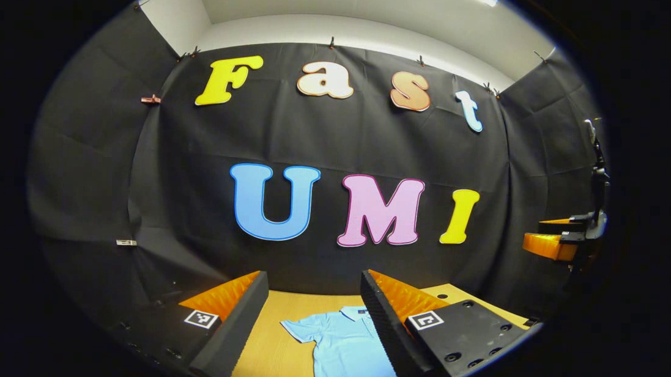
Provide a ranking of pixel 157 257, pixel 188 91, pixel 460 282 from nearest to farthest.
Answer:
pixel 157 257 < pixel 188 91 < pixel 460 282

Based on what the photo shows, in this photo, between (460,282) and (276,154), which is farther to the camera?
(460,282)

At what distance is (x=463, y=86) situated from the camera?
79.9 centimetres

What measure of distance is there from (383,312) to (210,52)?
1266 mm

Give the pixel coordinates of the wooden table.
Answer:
(268, 359)

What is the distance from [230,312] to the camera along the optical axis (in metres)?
0.072

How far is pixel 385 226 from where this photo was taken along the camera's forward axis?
0.748 m

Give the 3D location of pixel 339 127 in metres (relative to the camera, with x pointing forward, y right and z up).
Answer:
(0.717, 0.017, 0.266)

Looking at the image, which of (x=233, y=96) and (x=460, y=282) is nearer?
(x=233, y=96)

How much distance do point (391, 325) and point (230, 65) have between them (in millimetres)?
1073

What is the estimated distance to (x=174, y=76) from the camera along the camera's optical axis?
61.0 cm

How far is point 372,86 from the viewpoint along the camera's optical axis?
29.07 inches

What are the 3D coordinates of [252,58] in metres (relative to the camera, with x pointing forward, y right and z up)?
(0.666, -0.369, 0.702)

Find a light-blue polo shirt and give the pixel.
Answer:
(348,359)

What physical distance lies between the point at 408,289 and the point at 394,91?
87.5 cm

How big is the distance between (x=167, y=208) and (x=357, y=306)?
37.49 inches

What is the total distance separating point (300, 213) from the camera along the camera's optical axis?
695 millimetres

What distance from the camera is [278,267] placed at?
727mm

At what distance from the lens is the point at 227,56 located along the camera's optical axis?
65.2 centimetres
